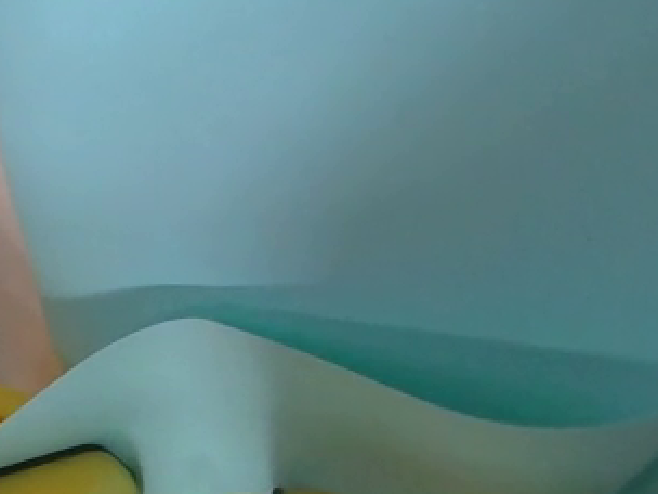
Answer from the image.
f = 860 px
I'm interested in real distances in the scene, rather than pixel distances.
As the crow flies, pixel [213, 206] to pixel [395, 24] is thirty millimetres.
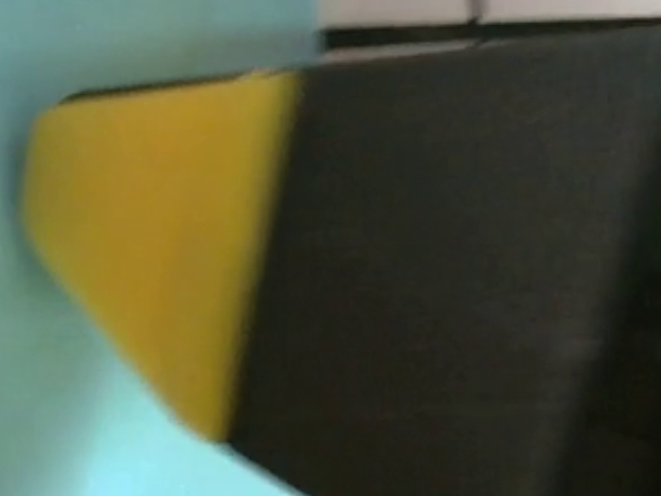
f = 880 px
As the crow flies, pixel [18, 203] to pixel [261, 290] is forty-six millimetres.
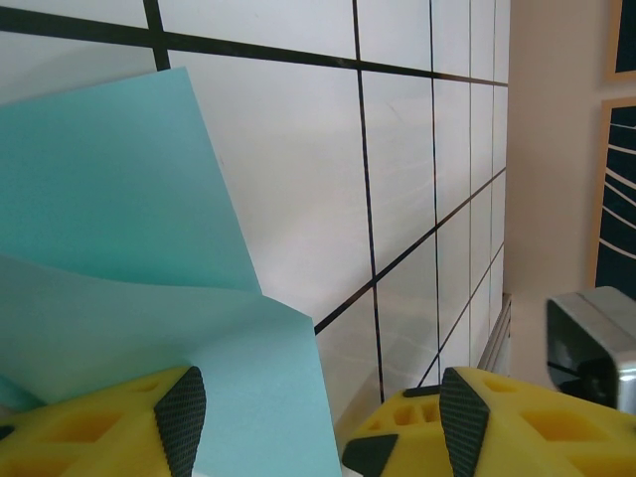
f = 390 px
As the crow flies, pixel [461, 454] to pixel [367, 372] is one hundred nineteen millimetres.
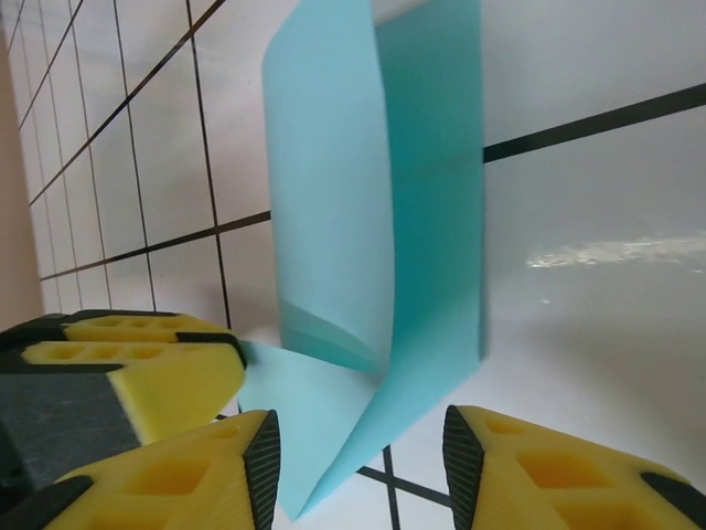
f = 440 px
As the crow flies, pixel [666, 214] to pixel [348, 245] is ninety-three millimetres.
